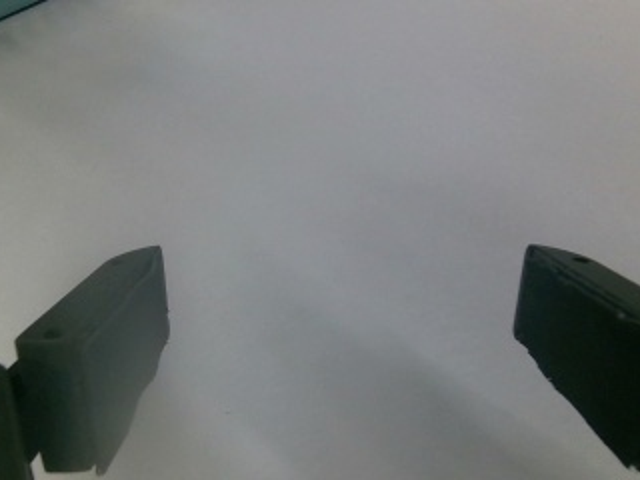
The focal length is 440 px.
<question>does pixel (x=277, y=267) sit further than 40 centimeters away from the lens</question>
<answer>No</answer>
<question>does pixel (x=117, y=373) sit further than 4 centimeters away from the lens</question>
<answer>Yes</answer>
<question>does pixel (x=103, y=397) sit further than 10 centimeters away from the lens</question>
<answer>No</answer>
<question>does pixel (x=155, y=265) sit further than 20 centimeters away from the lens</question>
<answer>No</answer>
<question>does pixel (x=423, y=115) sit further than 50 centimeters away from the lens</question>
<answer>No</answer>
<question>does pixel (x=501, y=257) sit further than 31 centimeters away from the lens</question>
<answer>No</answer>
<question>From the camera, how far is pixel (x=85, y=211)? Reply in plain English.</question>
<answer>The depth of pixel (x=85, y=211) is 18.8 centimeters.</answer>
